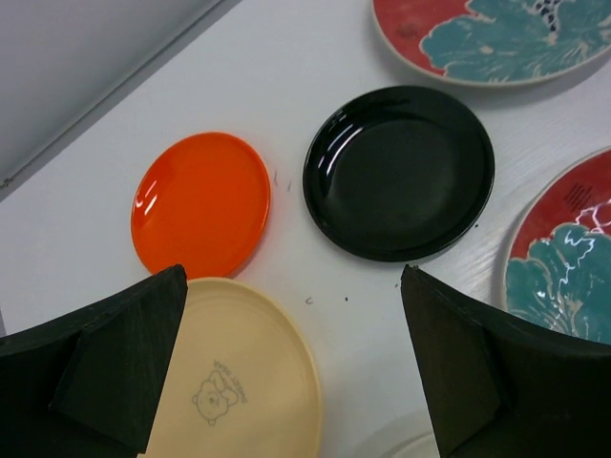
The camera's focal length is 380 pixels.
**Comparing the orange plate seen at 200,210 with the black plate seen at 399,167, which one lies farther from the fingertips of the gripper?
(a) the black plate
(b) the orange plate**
(b) the orange plate

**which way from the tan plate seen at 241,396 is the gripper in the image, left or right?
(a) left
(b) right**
(b) right

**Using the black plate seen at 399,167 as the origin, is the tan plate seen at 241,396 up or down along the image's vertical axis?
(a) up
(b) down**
(b) down

